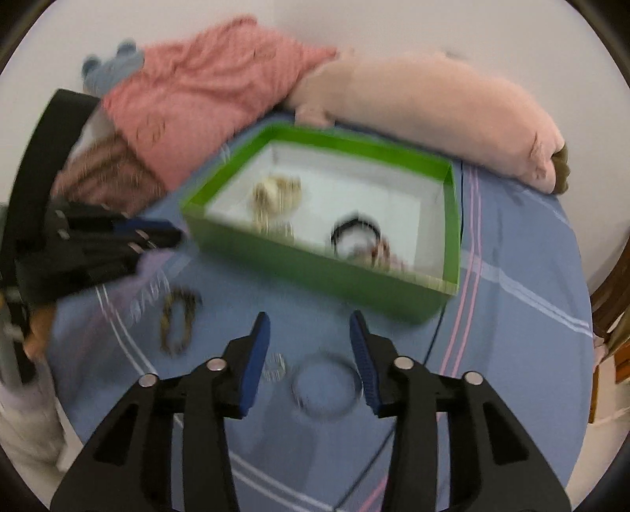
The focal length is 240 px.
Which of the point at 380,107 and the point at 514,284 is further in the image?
the point at 380,107

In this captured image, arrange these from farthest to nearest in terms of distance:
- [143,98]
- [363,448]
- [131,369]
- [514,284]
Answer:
[143,98] > [514,284] > [131,369] > [363,448]

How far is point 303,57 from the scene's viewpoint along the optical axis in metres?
0.432

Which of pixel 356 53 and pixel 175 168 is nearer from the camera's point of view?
pixel 175 168

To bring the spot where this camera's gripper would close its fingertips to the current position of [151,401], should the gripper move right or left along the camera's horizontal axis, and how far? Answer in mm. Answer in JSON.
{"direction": "left", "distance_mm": 50}

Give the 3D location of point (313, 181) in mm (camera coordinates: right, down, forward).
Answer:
(4, -113, 353)

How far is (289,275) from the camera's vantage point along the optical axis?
0.769 ft

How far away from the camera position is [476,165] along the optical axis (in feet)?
1.351

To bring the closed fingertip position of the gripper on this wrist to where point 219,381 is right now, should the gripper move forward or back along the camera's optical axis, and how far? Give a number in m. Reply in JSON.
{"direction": "back", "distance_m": 0.062}

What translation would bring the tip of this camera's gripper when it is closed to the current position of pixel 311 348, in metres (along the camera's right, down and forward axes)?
(-0.001, 0.047, 0.082)

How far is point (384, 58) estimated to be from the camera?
1.238 feet

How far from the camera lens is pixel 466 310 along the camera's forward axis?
22.6cm

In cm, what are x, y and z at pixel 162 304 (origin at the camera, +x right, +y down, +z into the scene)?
(-16.9, 5.4, 23.5)

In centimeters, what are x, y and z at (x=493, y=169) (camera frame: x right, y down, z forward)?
(38.3, -18.4, 37.9)

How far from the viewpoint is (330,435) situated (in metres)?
0.163

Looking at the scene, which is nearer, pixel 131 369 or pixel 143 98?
pixel 131 369

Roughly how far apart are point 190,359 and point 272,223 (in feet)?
0.616

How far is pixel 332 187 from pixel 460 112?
0.293 metres

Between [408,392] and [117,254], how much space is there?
15.0 cm

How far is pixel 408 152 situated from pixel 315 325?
0.246 meters

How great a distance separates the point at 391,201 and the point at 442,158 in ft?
0.711

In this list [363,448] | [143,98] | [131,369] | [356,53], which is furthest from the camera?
[356,53]

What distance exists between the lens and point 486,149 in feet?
1.113

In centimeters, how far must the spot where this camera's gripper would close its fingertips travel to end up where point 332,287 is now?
9.4

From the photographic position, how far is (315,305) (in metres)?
0.237

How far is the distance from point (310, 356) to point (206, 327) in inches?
4.25

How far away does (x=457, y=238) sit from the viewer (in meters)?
0.195
